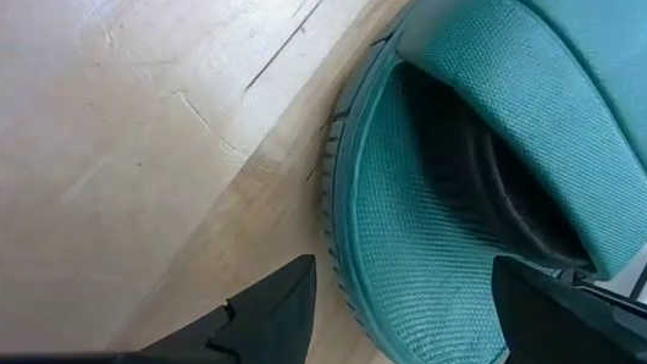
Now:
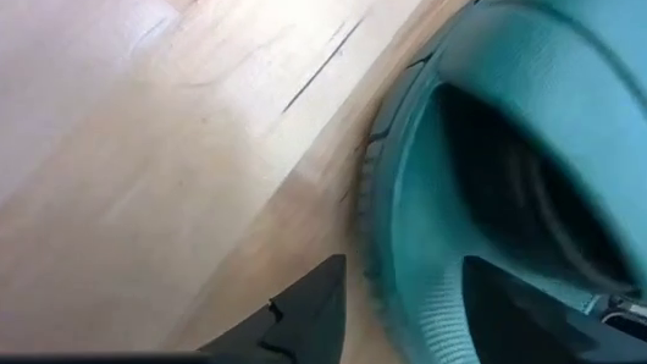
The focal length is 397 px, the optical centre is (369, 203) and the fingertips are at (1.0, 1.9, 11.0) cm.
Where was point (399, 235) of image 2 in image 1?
[361, 214]
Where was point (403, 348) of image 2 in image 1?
[366, 320]
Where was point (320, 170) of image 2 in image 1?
[285, 148]
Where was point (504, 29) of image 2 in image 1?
[461, 8]
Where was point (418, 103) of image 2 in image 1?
[377, 82]
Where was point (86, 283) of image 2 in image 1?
[46, 263]
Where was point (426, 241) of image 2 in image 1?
[389, 215]
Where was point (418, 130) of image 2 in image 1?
[377, 109]
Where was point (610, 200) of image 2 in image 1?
[562, 177]
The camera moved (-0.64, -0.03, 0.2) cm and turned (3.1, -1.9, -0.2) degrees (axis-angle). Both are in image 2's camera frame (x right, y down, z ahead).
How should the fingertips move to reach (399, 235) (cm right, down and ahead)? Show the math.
In image 1: (361, 214)
Lens distortion: small
With the camera's turn undone = (361, 214) rotated by (-3.1, 1.9, 0.2) degrees = (374, 236)
Disparity in x = 374 - 399 = -25 px
Pixels from centre = 374 - 369 = 5 px
Depth = (focal length * move right - pixels from centre * move ahead) / disparity = (397 * (-0.64) - 5 * 0.2) / (-25) = (-254.08 - 1) / (-25) = -255.08 / (-25) = 10.2 cm
Right of the camera = (x - centre x) * depth / focal length = (399 - 369) * 10.2 / 397 = 0.8 cm
Down from the camera = (y - centre y) * depth / focal length = (235 - 203) * 10.2 / 397 = 0.8 cm
Offset = (right, down, depth) - fingertips = (0.8, 0.8, 10.2) - (1.0, 1.9, 11.0) = (-0.2, -1.1, -0.8) cm
Is that point where the fingertips would close? maybe
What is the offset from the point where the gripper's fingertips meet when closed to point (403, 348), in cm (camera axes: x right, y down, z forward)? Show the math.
In image 1: (366, 320)
Lens distortion: small
With the camera's turn undone = (366, 320) rotated by (-3.1, 1.9, 0.2) degrees = (379, 344)
Disparity in x = 379 - 403 = -24 px
Pixels from centre = 379 - 369 = 10 px
Depth = (focal length * move right - pixels from centre * move ahead) / disparity = (397 * (-0.64) - 10 * 0.2) / (-24) = (-254.08 - 2) / (-24) = -256.08 / (-24) = 10.7 cm
Right of the camera = (x - centre x) * depth / focal length = (403 - 369) * 10.7 / 397 = 0.9 cm
Down from the camera = (y - centre y) * depth / focal length = (348 - 203) * 10.7 / 397 = 3.9 cm
Offset = (right, down, depth) - fingertips = (0.9, 3.9, 10.7) - (1.0, 1.9, 11.0) = (-0.1, 2.0, -0.3) cm
Is that point where the fingertips would close? no
